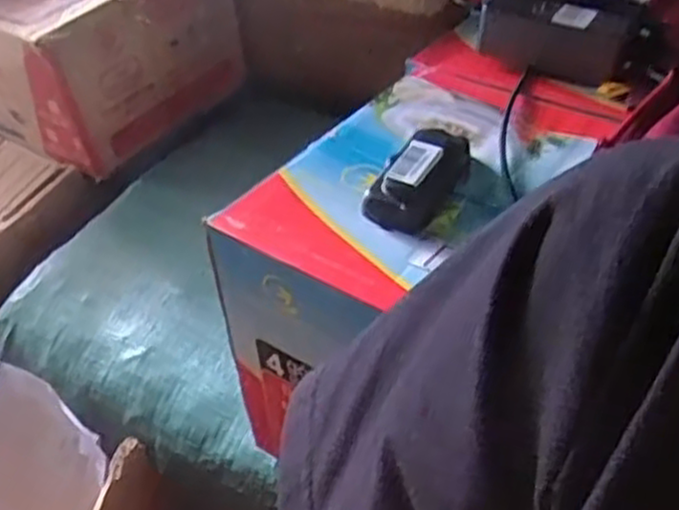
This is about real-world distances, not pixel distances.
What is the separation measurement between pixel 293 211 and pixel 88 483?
0.465 meters

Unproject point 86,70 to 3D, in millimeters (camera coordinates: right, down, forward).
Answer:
(-372, -272, 1115)

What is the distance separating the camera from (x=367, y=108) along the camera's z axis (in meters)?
0.677

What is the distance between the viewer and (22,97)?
116.0 centimetres

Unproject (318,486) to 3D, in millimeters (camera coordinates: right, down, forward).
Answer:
(-7, 83, 280)

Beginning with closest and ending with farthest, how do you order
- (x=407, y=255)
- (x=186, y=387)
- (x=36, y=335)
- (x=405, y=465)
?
(x=405, y=465) → (x=407, y=255) → (x=186, y=387) → (x=36, y=335)

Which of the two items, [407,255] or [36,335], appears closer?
[407,255]

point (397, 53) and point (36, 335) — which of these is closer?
point (36, 335)

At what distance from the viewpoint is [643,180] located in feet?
0.589

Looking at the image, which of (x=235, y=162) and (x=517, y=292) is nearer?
(x=517, y=292)

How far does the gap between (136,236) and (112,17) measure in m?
0.353

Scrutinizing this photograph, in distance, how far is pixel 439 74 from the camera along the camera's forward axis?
713 millimetres

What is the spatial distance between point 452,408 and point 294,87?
121.0 centimetres

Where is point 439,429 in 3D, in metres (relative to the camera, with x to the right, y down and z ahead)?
(0.027, 0.046, 0.208)

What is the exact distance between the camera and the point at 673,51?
2.191 ft

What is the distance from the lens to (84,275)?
3.186 feet

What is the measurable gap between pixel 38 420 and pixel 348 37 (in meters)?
0.714

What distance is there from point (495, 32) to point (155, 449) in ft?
1.801

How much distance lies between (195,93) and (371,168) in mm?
751

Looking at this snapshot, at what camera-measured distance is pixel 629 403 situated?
0.551 ft

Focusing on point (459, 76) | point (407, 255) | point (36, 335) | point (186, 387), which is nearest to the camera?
point (407, 255)

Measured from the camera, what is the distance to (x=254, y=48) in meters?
1.306

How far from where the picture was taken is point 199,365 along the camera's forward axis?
33.19 inches
